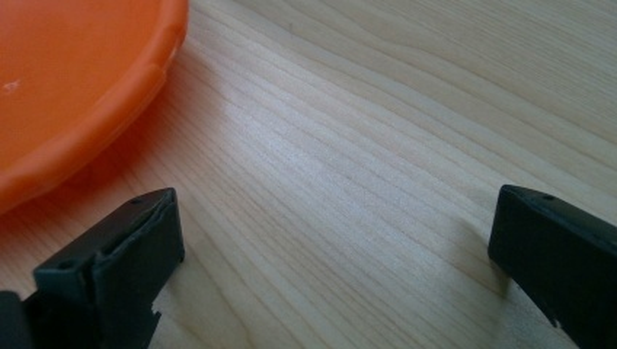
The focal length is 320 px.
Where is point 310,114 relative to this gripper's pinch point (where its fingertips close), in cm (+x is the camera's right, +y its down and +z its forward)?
(-0.8, -3.1, 0.7)

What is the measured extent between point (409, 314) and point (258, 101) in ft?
0.296

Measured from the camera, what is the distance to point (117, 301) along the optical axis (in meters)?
0.060

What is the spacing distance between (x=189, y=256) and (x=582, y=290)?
97 mm

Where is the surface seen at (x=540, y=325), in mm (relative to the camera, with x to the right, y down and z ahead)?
(65, 42, 88)

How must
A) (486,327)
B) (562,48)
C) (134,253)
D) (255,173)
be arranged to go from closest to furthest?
1. (134,253)
2. (486,327)
3. (255,173)
4. (562,48)

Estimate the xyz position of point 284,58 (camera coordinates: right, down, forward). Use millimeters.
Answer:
(-10, -49, 132)

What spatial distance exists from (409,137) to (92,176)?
113 mm

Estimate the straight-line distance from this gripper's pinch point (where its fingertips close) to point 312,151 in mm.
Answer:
18

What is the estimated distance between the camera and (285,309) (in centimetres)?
9.0

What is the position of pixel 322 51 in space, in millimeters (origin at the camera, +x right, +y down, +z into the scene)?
(6, -53, 134)

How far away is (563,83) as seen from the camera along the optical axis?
125 mm

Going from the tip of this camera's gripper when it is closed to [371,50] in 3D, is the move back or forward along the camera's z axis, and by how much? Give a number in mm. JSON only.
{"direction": "forward", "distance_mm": 22}

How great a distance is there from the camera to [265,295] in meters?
0.092

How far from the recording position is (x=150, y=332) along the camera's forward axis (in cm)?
7.1

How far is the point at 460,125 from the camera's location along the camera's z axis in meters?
0.117

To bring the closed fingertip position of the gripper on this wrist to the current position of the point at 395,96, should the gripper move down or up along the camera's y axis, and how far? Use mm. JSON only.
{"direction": "up", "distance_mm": 39}

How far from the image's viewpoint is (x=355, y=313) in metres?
0.090

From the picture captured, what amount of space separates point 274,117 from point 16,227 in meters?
0.092

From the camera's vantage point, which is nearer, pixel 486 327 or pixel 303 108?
pixel 486 327

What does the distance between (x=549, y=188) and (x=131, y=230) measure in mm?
125

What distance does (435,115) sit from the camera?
0.119 meters

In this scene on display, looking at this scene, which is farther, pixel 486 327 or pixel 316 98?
pixel 316 98

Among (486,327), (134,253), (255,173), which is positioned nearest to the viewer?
(134,253)

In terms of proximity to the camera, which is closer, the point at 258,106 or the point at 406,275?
the point at 406,275

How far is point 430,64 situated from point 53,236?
15.0cm

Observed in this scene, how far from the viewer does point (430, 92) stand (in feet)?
0.406
